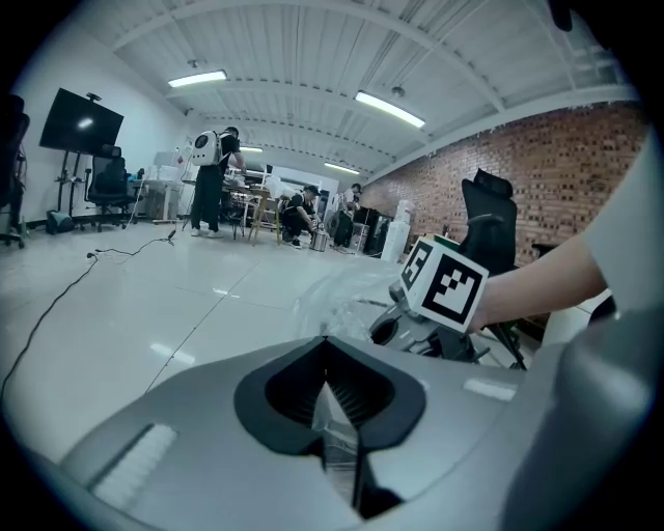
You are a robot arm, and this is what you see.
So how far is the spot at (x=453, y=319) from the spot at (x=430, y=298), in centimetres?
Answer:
That's roughly 3cm.
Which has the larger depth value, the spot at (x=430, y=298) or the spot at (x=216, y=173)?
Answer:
The spot at (x=216, y=173) sits farther back.
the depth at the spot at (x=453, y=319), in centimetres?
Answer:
Estimated at 11cm.
